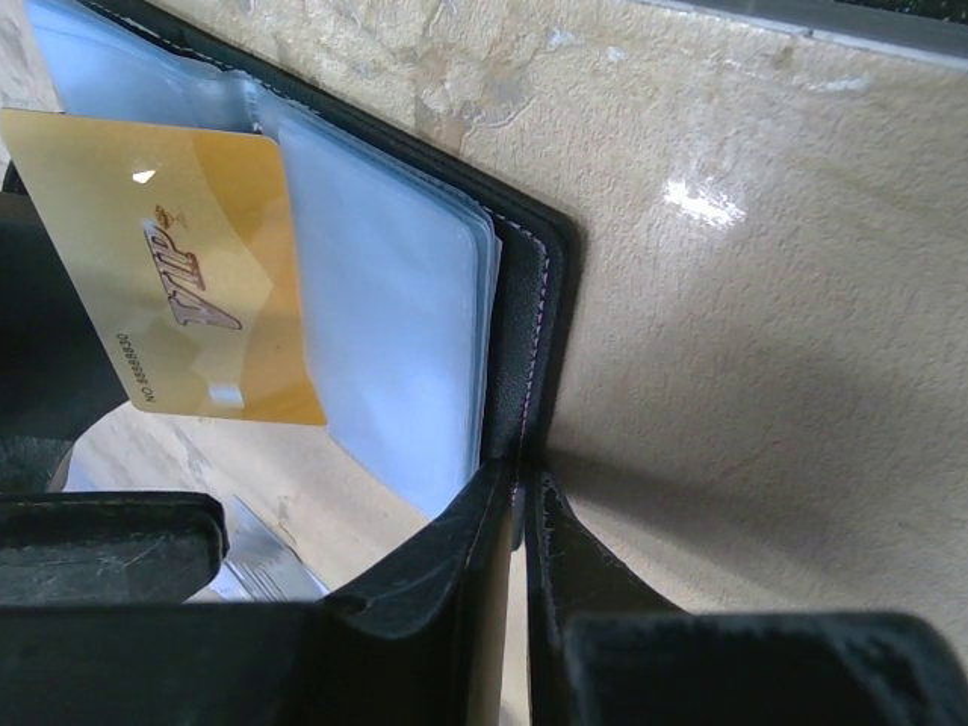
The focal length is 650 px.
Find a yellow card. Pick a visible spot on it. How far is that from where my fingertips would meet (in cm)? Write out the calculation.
Where the fingertips would meet: at (517, 475), depth ≈ 14.8 cm
Yellow card: at (162, 197), depth ≈ 13.8 cm
Ahead = object depth − fingertip depth = 13.8 − 14.8 = -1.0 cm
Right of the fingertips ≈ -7.6 cm
Down from the fingertips ≈ -6.1 cm
Straight-line distance = √(ahead² + right² + down²) = √((-1.0)² + (-7.6)² + (-6.1)²) = 9.8 cm
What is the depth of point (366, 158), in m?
0.12
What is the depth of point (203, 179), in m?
0.14
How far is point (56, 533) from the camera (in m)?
0.09
